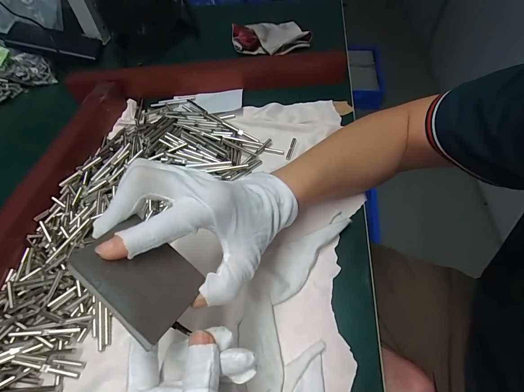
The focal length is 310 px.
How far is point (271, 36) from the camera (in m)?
0.50
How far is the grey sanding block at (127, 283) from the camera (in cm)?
19.1
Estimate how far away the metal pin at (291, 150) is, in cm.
37.4
